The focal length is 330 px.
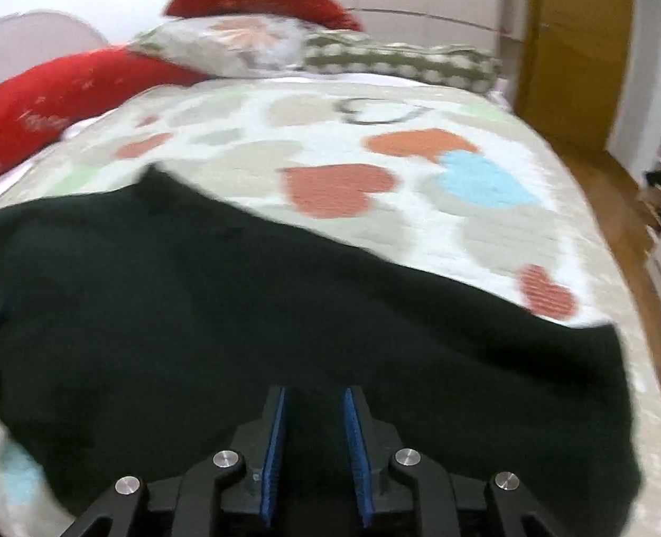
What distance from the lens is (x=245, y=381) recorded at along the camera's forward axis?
0.12 metres

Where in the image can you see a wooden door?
(573, 29)

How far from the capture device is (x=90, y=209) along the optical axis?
0.20 meters

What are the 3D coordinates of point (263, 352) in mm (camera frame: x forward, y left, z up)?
(132, 28, -35)

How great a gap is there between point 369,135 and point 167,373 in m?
0.29

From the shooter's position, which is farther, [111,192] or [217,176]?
[217,176]

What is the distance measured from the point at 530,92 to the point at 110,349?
2.88 m

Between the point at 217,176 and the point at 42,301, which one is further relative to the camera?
the point at 217,176

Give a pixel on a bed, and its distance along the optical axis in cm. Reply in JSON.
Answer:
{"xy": [415, 214], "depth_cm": 21.7}

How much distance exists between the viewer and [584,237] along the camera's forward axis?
0.717ft

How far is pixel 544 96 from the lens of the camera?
191.2 centimetres

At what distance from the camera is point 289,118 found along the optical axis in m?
0.38

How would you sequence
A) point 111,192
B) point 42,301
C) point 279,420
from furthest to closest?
point 111,192 → point 42,301 → point 279,420

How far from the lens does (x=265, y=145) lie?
315 mm

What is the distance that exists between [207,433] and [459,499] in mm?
91

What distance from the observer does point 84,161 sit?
367 mm

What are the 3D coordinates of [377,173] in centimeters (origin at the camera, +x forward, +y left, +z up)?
(25.8, -3.9, 7.9)

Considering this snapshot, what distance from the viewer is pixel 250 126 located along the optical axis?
36.8cm

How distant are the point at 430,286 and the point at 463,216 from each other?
0.10 m
